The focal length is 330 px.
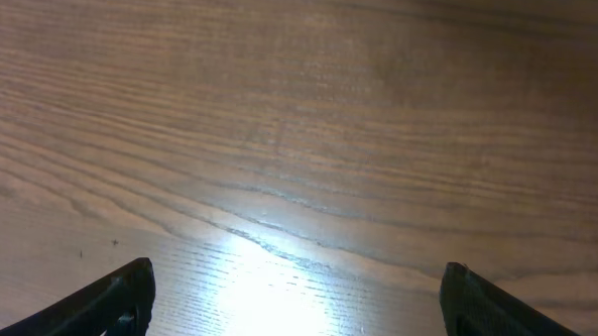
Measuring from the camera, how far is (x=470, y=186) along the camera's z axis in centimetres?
22.8

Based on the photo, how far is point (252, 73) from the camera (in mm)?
249

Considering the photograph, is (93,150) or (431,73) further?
(93,150)

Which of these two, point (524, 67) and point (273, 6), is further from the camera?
point (273, 6)

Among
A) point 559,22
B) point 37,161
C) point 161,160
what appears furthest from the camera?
point 37,161

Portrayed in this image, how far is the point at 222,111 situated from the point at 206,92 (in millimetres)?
20

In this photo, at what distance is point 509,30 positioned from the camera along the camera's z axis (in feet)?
0.705

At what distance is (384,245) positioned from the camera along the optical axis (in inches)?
9.56

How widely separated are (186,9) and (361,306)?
267 mm

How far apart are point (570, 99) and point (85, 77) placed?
1.204 ft

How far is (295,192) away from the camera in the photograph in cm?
25.2

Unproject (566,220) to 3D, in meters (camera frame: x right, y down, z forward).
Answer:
(0.180, 0.035, 0.219)

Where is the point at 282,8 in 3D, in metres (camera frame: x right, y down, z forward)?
(-0.012, -0.118, 0.241)

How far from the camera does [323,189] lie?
0.248 metres

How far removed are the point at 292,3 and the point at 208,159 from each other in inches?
5.32

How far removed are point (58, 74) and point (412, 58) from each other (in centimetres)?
29.3

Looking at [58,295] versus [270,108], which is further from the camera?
[58,295]

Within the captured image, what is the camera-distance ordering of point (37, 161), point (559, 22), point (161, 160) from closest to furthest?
1. point (559, 22)
2. point (161, 160)
3. point (37, 161)

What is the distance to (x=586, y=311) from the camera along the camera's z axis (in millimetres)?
222

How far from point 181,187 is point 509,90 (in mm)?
253

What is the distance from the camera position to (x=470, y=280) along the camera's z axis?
82 mm

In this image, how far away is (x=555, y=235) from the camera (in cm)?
22.1

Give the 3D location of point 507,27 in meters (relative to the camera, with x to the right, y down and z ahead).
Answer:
(0.138, -0.093, 0.215)
